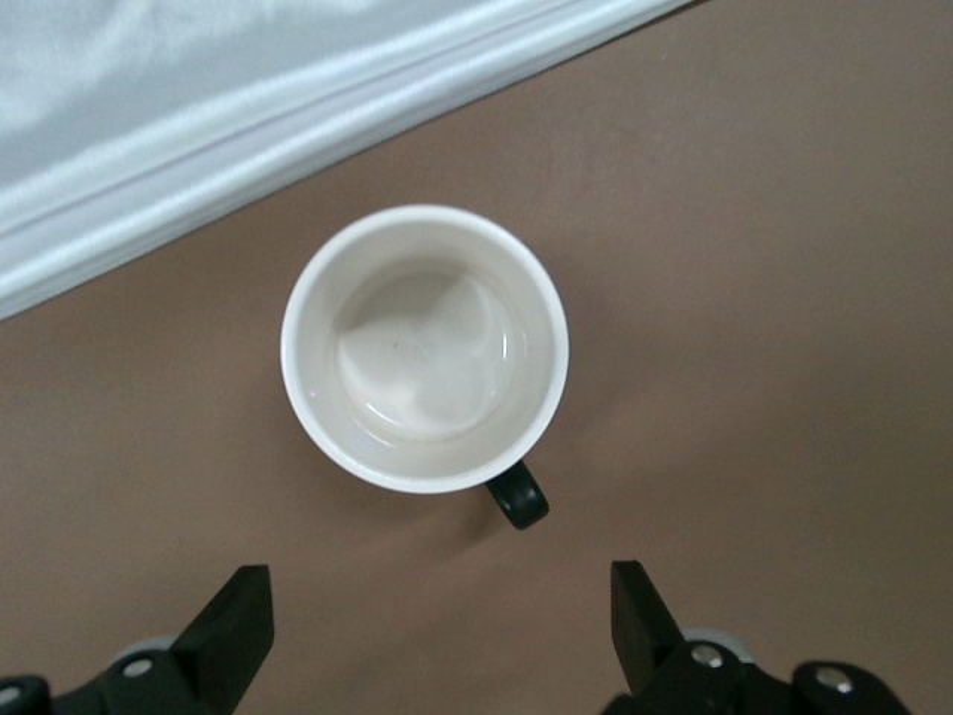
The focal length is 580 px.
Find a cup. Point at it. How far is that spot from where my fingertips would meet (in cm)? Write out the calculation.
Where the fingertips would meet: at (442, 569), depth ≈ 16.4 cm
Cup: at (425, 335), depth ≈ 26.3 cm
Ahead = object depth − fingertip depth = 26.3 − 16.4 = 9.9 cm
Right of the fingertips ≈ -1.4 cm
Down from the fingertips ≈ -7.1 cm
Straight-line distance = √(ahead² + right² + down²) = √(9.9² + (-1.4)² + (-7.1)²) = 12.3 cm
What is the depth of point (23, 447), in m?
0.258
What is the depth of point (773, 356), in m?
0.290
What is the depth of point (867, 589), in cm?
28.7
